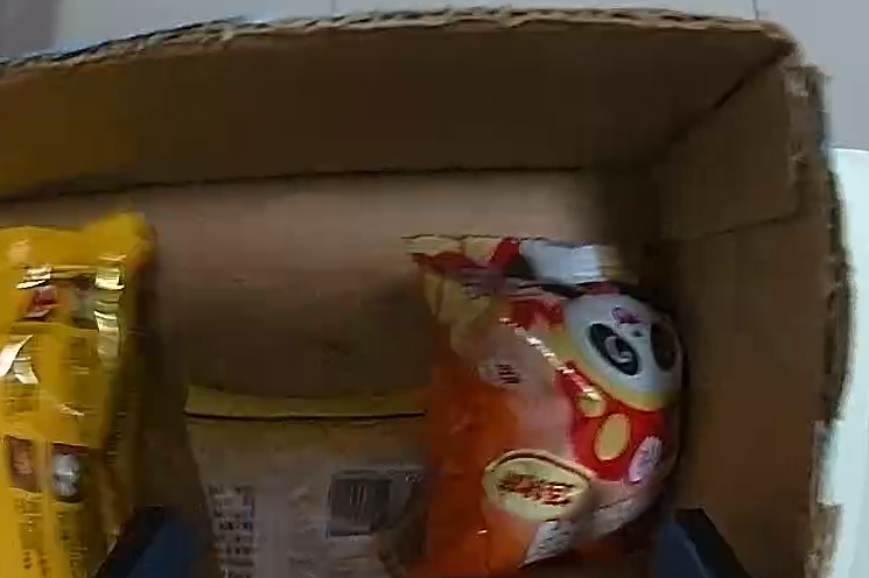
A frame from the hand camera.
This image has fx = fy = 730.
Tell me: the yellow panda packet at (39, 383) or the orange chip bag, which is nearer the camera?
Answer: The orange chip bag.
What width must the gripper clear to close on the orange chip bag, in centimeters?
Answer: Around 7 cm.
